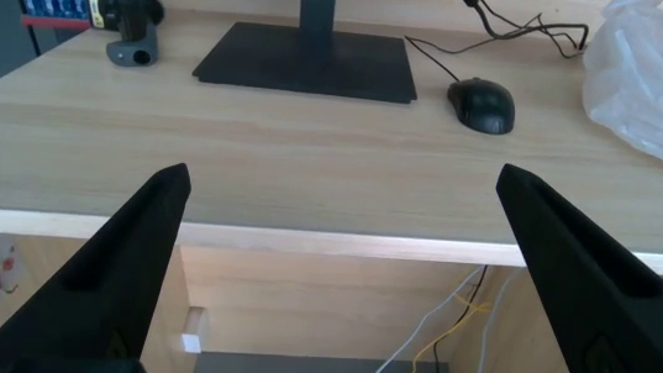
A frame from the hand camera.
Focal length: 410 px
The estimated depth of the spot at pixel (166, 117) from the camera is 34.3 centimeters.
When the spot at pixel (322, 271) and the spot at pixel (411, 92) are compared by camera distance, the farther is the spot at pixel (322, 271).
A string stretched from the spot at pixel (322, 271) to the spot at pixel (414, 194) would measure 66.6 centimeters.
